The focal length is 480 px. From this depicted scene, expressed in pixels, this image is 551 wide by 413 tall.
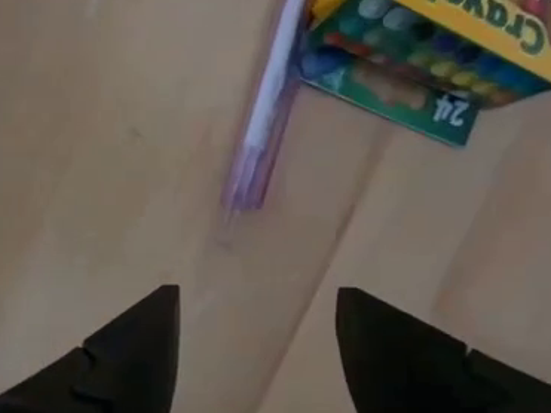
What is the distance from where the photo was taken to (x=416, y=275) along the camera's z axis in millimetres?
191

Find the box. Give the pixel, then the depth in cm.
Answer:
[455,23], 14.4 cm

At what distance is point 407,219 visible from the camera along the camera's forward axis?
0.185 metres

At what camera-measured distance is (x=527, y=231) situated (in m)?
0.208

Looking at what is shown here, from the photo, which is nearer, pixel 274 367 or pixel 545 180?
pixel 274 367

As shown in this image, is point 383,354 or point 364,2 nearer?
point 383,354

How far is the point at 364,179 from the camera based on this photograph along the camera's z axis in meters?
0.176

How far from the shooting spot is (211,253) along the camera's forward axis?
0.521 ft

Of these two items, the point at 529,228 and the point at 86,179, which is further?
the point at 529,228

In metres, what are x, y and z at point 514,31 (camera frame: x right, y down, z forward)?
(0.069, -0.051, 0.152)

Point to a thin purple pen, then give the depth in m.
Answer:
(271, 104), 0.158 m

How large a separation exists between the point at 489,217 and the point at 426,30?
0.288 feet

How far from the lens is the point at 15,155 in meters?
0.131

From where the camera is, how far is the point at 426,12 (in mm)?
140

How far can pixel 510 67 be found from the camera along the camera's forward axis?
155 millimetres

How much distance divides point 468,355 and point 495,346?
0.513ft

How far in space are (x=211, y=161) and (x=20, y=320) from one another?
0.078m

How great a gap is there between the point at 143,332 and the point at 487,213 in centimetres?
16.2

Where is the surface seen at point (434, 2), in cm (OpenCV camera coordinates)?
(4.3, -5.6, 14.0)
